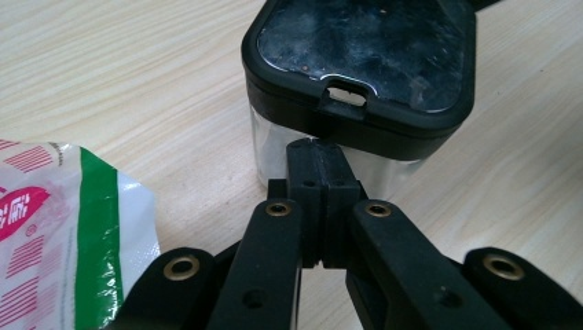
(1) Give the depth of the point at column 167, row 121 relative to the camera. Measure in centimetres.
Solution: 18.2 centimetres.
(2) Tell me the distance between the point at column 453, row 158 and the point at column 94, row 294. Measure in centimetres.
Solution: 18.7 centimetres.
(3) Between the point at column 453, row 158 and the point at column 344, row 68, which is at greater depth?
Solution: The point at column 453, row 158.
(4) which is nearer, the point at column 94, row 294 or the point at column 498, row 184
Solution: The point at column 94, row 294.
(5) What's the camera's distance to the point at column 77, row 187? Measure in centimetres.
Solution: 9.7 centimetres.
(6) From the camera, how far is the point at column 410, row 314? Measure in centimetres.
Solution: 4.7 centimetres.
